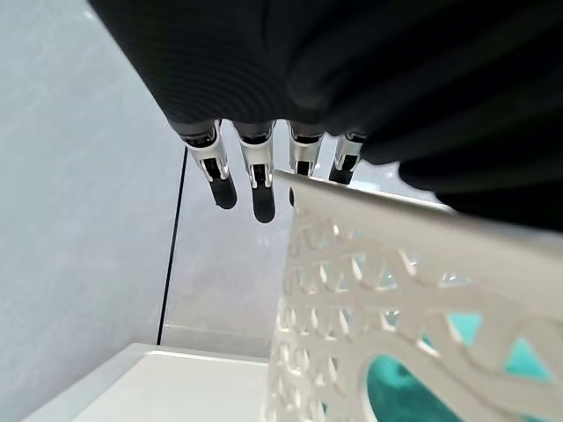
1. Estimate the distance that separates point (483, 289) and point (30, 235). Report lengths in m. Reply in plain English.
The direct distance between point (483, 289) and point (30, 235) works out to 0.543 m.
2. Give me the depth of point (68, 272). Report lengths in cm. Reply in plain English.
Relative to the camera, point (68, 272) sits at a depth of 40.3 cm.
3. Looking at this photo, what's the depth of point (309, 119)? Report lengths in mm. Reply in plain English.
From the viewpoint of this photo, point (309, 119) is 81 mm away.
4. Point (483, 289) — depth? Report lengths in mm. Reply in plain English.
From the viewpoint of this photo, point (483, 289) is 60 mm away.
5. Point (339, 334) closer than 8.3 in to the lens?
yep
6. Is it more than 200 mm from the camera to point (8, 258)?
yep
